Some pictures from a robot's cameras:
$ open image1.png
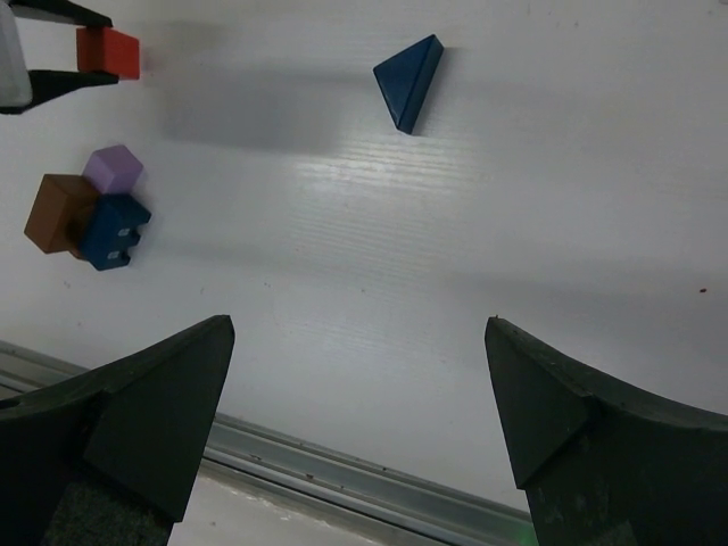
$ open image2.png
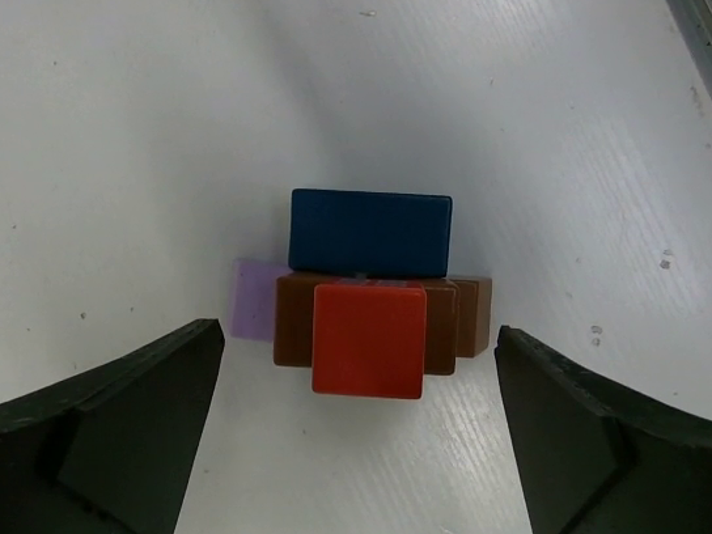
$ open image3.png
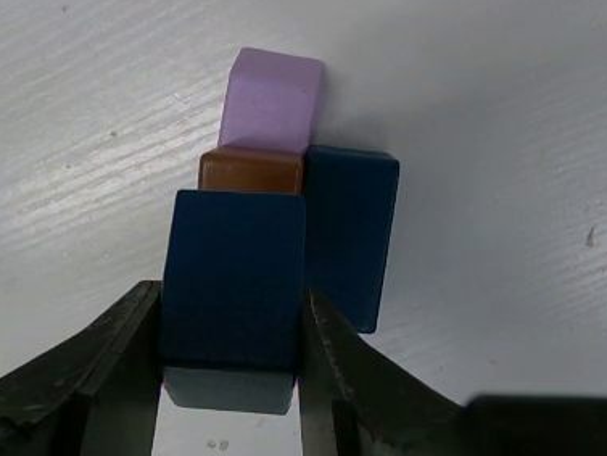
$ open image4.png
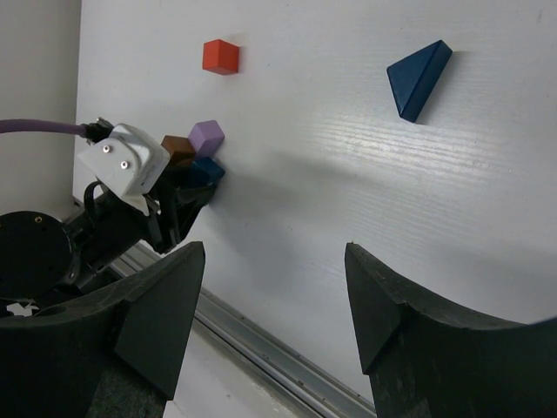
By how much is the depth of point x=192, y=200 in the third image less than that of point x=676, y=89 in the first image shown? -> 10.4 cm
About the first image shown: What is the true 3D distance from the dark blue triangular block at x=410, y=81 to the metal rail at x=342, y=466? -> roughly 29.5 cm
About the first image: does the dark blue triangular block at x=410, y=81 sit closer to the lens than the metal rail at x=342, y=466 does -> yes
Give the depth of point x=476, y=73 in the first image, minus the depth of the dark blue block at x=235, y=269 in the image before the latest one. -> 14.4 cm
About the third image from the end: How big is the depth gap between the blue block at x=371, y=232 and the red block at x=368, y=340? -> roughly 5.2 cm
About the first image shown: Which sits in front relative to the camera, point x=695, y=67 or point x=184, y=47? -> point x=695, y=67
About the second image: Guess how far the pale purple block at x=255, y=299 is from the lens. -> roughly 20.0 cm
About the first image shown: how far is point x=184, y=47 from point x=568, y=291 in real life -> roughly 33.3 cm
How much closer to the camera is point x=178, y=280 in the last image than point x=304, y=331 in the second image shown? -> 5.2 cm
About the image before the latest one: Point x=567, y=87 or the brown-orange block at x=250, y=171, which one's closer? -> the brown-orange block at x=250, y=171
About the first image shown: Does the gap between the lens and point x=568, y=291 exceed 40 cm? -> no
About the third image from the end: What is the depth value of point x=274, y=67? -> roughly 21.9 cm
